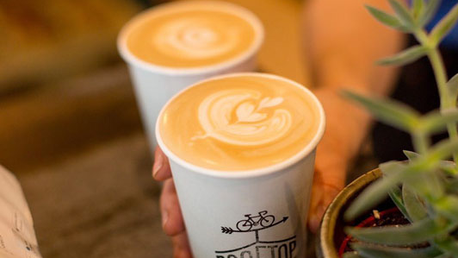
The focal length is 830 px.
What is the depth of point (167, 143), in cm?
43.0
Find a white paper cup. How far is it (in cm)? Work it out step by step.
Pixel: (174, 78)
Edges: (134, 90), (255, 15)
Apparent span = √((255 - 134)² + (90 - 15)²) = 142 px
Actual span ≈ 9.3 cm
Depth = focal length × actual span / apparent span = 830 × 9.3 / 142 = 54.4 cm
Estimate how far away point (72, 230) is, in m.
0.538
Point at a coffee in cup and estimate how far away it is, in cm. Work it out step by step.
Pixel: (185, 48)
Edges: (132, 74), (256, 17)
Apparent span = √((256 - 132)² + (74 - 17)²) = 136 px
Actual span ≈ 9.4 cm
Depth = focal length × actual span / apparent span = 830 × 9.4 / 136 = 57.4 cm
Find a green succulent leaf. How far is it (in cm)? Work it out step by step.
Pixel: (401, 232)
Edges: (348, 234), (450, 229)
Apparent span = √((450 - 348)² + (234 - 229)²) = 102 px
Actual span ≈ 4.5 cm
Depth = focal length × actual span / apparent span = 830 × 4.5 / 102 = 36.6 cm
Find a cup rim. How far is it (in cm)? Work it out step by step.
Pixel: (253, 171)
Edges: (158, 143), (324, 128)
Apparent span = √((324 - 158)² + (143 - 128)²) = 167 px
Actual span ≈ 8.3 cm
Depth = focal length × actual span / apparent span = 830 × 8.3 / 167 = 41.3 cm
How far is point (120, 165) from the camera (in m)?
0.599
